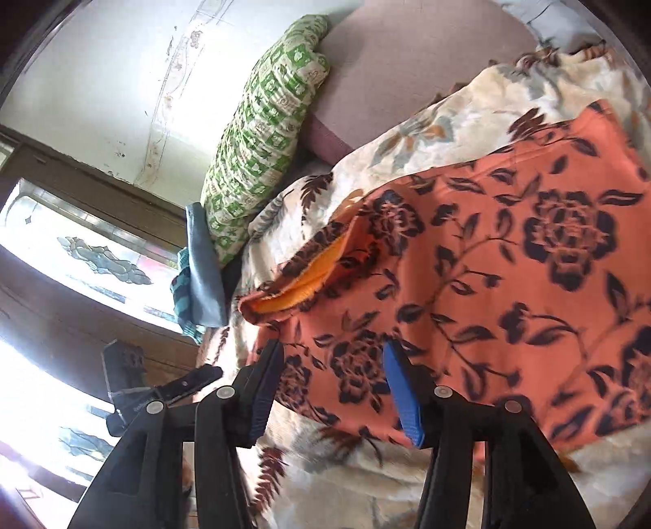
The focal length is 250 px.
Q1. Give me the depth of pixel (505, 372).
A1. About 12.0 centimetres from the camera.

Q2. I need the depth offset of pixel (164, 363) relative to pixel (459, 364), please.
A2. My estimate is 74.3 centimetres.

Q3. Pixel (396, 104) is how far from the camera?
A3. Roughly 35.4 centimetres.

